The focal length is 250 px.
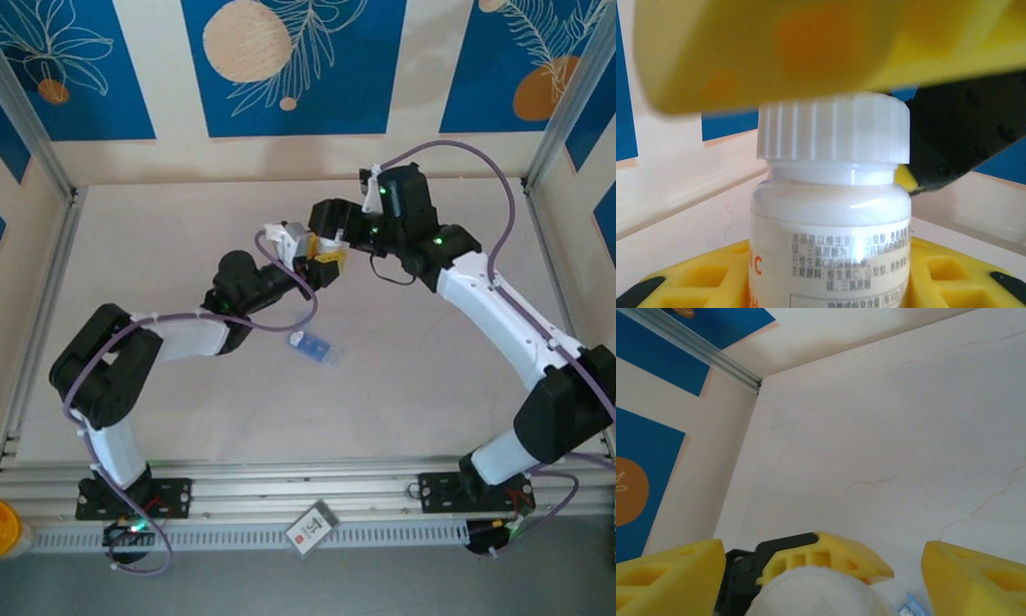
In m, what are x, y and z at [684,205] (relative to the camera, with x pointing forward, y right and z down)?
(0.527, -0.288, 0.108)

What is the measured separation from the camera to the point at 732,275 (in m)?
0.063

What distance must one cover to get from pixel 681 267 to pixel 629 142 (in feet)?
1.444

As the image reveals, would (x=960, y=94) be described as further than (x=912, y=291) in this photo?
Yes

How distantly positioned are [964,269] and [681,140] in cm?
52.5

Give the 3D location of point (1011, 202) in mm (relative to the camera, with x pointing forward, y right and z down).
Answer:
(531, 405, 104)

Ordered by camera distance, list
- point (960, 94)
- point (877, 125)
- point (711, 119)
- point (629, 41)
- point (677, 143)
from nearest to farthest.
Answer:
point (877, 125) → point (960, 94) → point (629, 41) → point (677, 143) → point (711, 119)

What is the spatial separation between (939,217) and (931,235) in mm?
106

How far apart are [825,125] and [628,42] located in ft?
1.498

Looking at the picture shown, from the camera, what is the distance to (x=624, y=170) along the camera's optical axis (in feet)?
1.337

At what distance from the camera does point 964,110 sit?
0.094m

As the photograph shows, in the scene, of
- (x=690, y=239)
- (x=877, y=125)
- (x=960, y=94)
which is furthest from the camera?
(x=690, y=239)

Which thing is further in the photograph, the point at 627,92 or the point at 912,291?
the point at 627,92

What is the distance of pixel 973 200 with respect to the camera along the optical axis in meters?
0.565

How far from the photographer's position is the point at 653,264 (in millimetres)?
372

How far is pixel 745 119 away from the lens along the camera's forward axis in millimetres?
621

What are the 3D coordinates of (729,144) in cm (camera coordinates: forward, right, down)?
(59.7, -21.9, -2.1)

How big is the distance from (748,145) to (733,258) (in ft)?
2.003

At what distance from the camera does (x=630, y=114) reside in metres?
0.396

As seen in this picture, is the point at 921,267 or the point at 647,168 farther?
the point at 647,168

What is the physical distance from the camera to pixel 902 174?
0.109m

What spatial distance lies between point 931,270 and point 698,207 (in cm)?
54.0

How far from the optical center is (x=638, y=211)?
0.444 meters
